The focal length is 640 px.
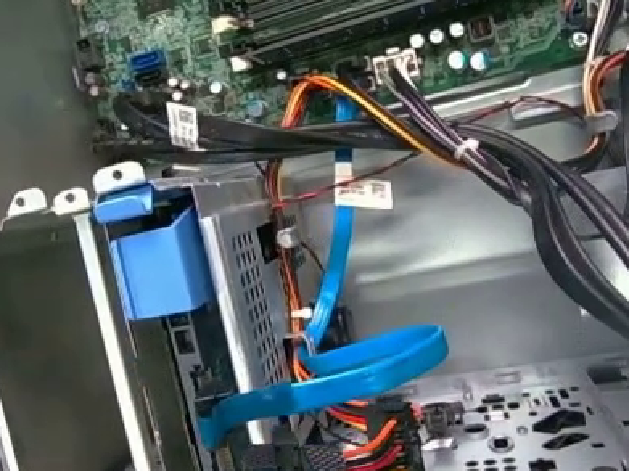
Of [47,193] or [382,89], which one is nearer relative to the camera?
[47,193]

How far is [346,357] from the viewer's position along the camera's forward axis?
231 mm

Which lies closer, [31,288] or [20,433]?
[20,433]

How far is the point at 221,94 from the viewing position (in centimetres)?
32.3

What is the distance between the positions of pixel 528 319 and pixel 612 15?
0.473ft

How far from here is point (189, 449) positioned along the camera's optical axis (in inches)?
7.93

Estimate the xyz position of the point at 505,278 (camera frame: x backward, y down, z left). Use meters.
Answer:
(-0.328, 0.021, -0.094)

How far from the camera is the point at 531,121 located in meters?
0.308

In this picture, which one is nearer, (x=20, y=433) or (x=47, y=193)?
(x=20, y=433)

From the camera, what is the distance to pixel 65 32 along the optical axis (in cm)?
32.2

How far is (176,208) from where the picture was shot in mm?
202

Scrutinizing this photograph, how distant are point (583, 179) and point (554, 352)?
0.122 m

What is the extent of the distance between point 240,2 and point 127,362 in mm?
190

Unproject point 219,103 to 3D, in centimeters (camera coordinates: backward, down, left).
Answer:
(-32.3, -6.7, 4.9)

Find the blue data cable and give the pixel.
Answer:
[341, 375]

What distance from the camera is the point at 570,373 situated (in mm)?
325

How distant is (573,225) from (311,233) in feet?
0.438

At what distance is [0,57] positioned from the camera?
25.6 cm
